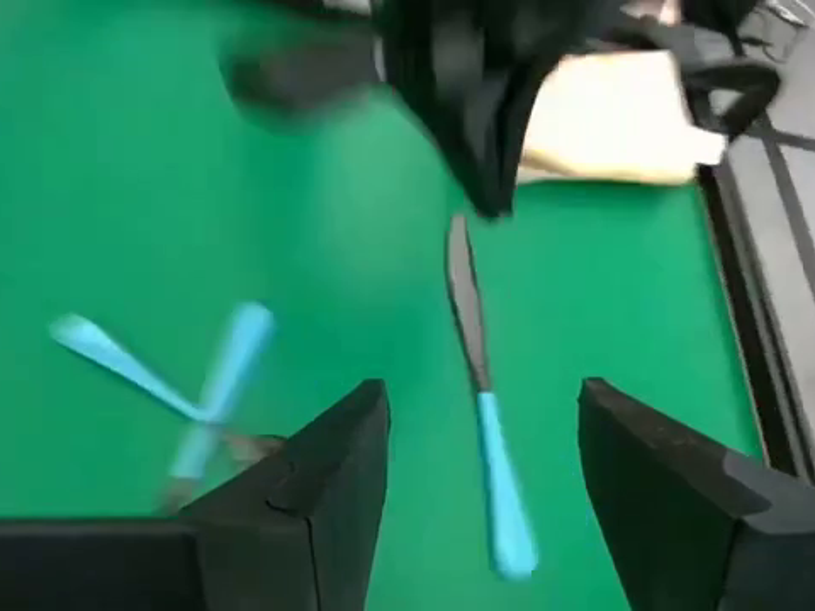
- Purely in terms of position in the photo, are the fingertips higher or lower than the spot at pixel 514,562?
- higher
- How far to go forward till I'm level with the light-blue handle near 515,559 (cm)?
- roughly 13.2 cm
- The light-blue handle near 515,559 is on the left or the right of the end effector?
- right
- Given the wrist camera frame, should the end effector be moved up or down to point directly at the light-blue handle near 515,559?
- down
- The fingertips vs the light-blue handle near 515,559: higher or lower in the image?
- higher
